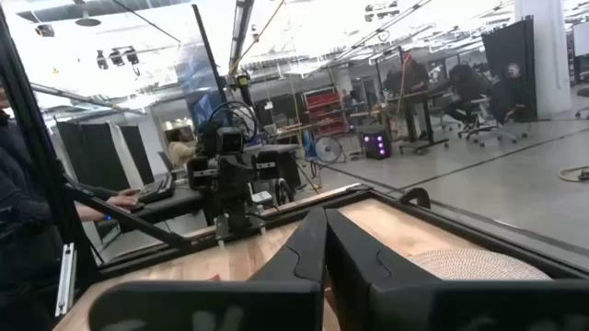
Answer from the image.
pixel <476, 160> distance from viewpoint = 12.4 ft
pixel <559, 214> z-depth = 7.3 ft
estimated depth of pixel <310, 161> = 15.9 ft
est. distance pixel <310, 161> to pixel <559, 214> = 10.4 ft
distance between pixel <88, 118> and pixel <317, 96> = 10.7 ft
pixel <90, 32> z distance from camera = 12.8 ft
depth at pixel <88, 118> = 13.1 ft
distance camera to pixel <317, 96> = 15.8 ft
